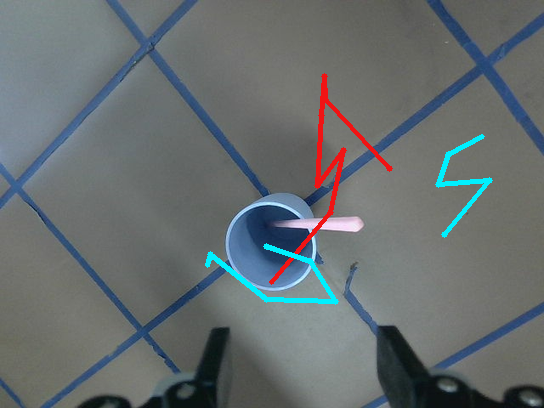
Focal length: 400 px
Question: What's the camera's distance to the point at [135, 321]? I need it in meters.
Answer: 0.496

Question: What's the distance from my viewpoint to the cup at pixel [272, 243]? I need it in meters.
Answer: 0.423

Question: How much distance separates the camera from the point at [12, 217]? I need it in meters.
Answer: 0.496

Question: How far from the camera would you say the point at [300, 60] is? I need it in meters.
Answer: 0.396

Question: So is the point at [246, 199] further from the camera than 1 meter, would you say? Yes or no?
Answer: no

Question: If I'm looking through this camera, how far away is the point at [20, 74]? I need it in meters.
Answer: 0.452

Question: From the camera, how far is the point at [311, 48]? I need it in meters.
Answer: 0.393

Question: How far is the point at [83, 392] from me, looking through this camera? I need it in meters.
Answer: 0.535

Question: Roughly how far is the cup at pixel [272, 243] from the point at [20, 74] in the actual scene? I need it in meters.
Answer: 0.348

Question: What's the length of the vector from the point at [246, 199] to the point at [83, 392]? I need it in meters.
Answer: 0.360

